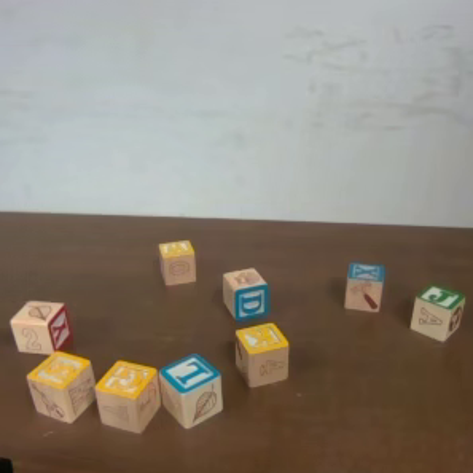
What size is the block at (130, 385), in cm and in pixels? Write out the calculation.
Physical size ≈ 4.1 cm
Endpoints: (120, 427), (136, 363)
Size in the image = sqrt((136 - 120)^2 + (427 - 363)^2) = 66 px
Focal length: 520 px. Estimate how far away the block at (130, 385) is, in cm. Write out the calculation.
Distance from the camera = focal length * physical size / size in the image = 520 * 4.1 / 66 = 32.3 cm
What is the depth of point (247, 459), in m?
0.313
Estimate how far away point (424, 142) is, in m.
0.578
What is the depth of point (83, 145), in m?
0.617
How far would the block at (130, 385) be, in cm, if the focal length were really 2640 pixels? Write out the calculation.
Distance from the camera = focal length * physical size / size in the image = 2640 * 4.1 / 66 = 164.0 cm
